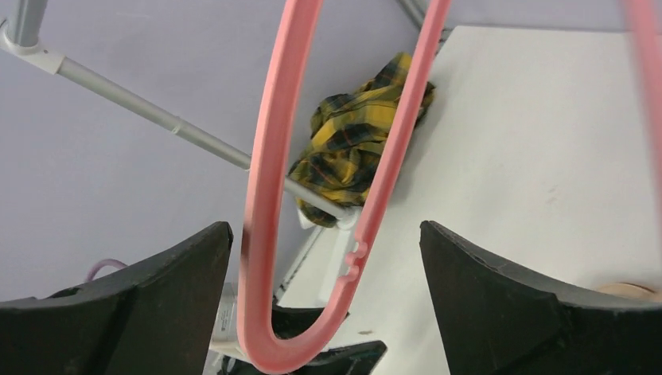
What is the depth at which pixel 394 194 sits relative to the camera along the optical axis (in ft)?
2.08

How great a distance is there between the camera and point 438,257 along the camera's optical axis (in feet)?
0.42

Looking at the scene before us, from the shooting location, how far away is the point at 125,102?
38.3 centimetres

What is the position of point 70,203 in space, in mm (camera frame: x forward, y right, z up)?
(525, -405, -25)

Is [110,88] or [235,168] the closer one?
[110,88]

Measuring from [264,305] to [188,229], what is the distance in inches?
22.47

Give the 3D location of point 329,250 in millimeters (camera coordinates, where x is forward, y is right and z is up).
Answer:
(682, -2, -125)

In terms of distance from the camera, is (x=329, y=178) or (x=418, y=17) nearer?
(x=329, y=178)

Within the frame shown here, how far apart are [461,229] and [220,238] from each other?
460 millimetres

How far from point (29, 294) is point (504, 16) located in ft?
3.01

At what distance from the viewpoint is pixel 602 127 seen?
1.480 feet

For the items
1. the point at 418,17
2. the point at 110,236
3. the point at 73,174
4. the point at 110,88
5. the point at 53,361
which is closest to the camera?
the point at 53,361

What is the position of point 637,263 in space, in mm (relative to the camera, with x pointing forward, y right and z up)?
(378, 337, -83)

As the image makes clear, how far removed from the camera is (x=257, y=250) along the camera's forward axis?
129mm

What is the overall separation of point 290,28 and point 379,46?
0.66 meters

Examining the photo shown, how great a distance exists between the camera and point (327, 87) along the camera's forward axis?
27.24 inches

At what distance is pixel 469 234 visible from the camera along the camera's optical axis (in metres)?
0.51

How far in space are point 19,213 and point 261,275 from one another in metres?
0.56

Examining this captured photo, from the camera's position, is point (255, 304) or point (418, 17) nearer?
point (255, 304)

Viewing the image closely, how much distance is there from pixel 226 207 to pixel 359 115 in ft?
1.03

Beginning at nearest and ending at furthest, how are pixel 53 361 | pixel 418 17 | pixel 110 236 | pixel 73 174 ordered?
1. pixel 53 361
2. pixel 73 174
3. pixel 110 236
4. pixel 418 17

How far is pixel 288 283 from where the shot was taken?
74.2 centimetres

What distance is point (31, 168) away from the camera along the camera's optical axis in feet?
1.58
